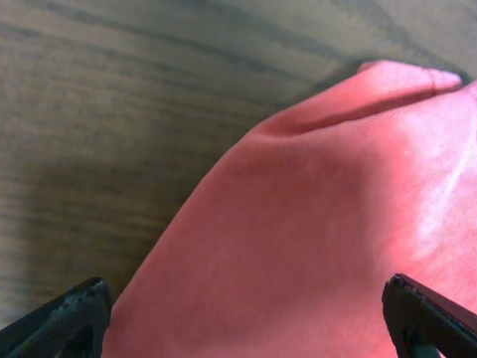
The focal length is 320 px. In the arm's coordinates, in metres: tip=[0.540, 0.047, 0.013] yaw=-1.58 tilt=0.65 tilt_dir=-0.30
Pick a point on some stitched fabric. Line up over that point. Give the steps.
Stitched fabric: pixel (379, 184)
Going straight down, the gripper lands at: (233, 283)
Offset right in the image ≈ 0.059 m
Offset up in the image ≈ 0.038 m
Image right, in the arm's axes = (cos(yaw), sin(yaw)) = (cos(-1.58), sin(-1.58)) = (-0.009, -1.000)
Image up, in the arm's axes = (-sin(yaw), cos(yaw)) = (1.000, -0.009)
Move = offset right × image right + offset up × image up = 0.059 × (-0.009, -1.000) + 0.038 × (1.000, -0.009) = (0.037, -0.059) m
Target = tip + move = (0.540, 0.047) + (0.037, -0.059) = (0.577, -0.012) m
Length of the move = √(0.037² + (-0.059)²) = 0.070 m
Lined up before the move (within 0.02 m)? 0.070 ≥ 0.02, so no
